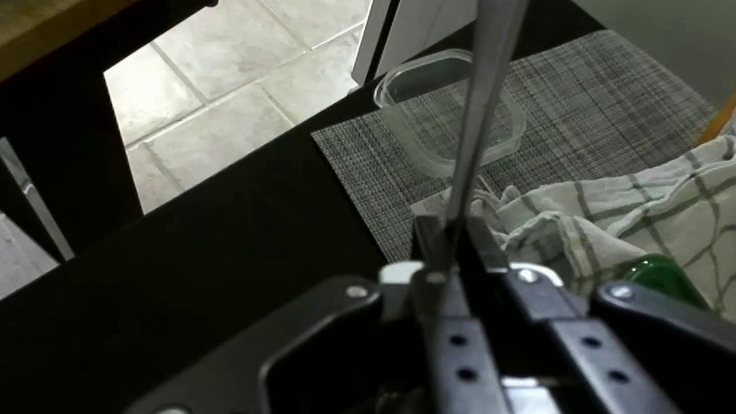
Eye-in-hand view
Q1. For the log: distance between the spot at pixel (x=414, y=181) and the checked towel at (x=641, y=214)?
A1. 137 mm

Q2. Camera distance of the checked towel at (x=641, y=214)?
A2. 330 mm

Q3. How far is the spot at pixel (x=167, y=310) from where the picture was taken?
A3. 309 mm

Q4. how far is the spot at pixel (x=640, y=122) from the spot at pixel (x=167, y=310) in real life
A4. 379 mm

Q5. Say how much deeper the spot at pixel (x=697, y=27) sits than the spot at pixel (x=414, y=181).
A5. 221 mm

